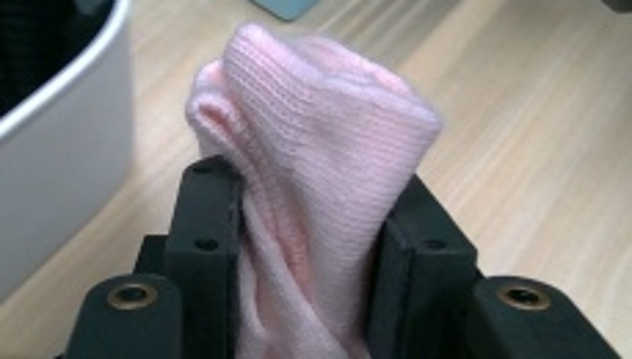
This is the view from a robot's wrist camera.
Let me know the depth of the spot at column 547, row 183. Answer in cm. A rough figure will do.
Roughly 24 cm.
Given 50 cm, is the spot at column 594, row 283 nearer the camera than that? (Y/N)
Y.
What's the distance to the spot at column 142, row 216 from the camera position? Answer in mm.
Roughly 200 mm.
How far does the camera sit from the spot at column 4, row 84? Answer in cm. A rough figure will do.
Roughly 15 cm.
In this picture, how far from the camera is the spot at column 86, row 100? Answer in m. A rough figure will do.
Roughly 0.14 m.
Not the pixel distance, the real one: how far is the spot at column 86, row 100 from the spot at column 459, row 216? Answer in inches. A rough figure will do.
Roughly 5 in.
